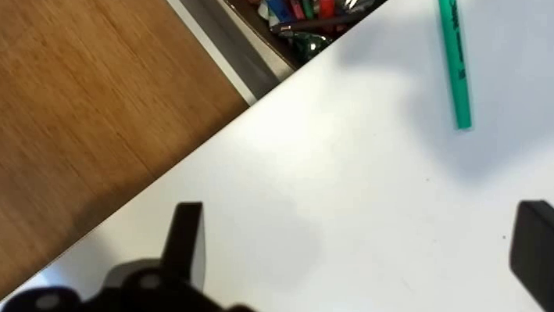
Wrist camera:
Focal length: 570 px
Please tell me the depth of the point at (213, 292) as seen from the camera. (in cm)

45 cm

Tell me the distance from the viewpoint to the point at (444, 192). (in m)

0.40 m

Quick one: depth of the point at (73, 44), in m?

1.16 m

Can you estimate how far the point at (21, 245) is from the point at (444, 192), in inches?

45 in

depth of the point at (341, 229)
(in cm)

42 cm

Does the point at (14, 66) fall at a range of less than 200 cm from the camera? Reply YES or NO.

YES

